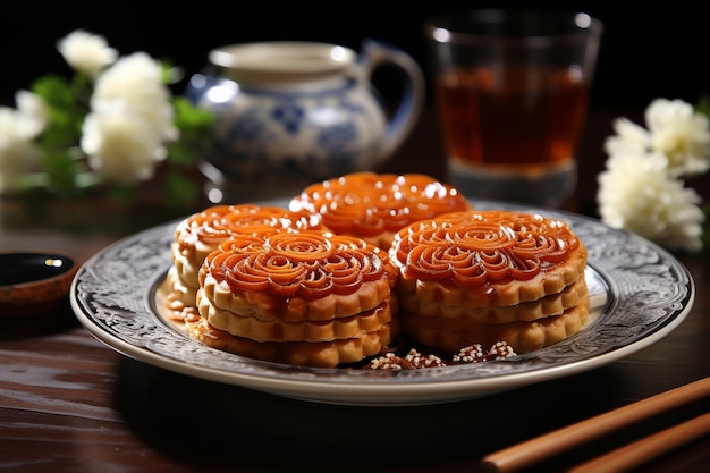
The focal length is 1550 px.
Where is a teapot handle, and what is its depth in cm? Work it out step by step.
Position in the image: (408, 92)
Edge pixels: (386, 43), (406, 136)
Size in the image = √((406 − 386)² + (136 − 43)²) = 95 px
True size ≈ 5.1 cm
Distance from the camera = focal length × true size / size in the image = 1550 × 5.1 / 95 = 83.2 cm
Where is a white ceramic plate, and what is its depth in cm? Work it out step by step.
Position in the image: (607, 338)
Edge pixels: (90, 329), (684, 315)
Size in the image = √((684 − 90)² + (329 − 315)²) = 594 px
True size ≈ 21.6 cm
Distance from the camera = focal length × true size / size in the image = 1550 × 21.6 / 594 = 56.4 cm
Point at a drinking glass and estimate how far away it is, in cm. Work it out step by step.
Position in the image: (513, 100)
Edge pixels: (508, 9), (517, 200)
Size in the image = √((517 − 508)² + (200 − 9)²) = 191 px
True size ≈ 9.4 cm
Distance from the camera = focal length × true size / size in the image = 1550 × 9.4 / 191 = 76.3 cm
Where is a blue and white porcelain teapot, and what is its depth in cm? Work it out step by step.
Position in the image: (299, 115)
Edge pixels: (206, 140), (424, 90)
Size in the image = √((424 − 206)² + (140 − 90)²) = 224 px
True size ≈ 11.2 cm
Distance from the camera = focal length × true size / size in the image = 1550 × 11.2 / 224 = 77.5 cm
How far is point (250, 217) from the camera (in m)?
0.625
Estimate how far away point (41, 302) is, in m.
0.627
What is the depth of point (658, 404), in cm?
53.8
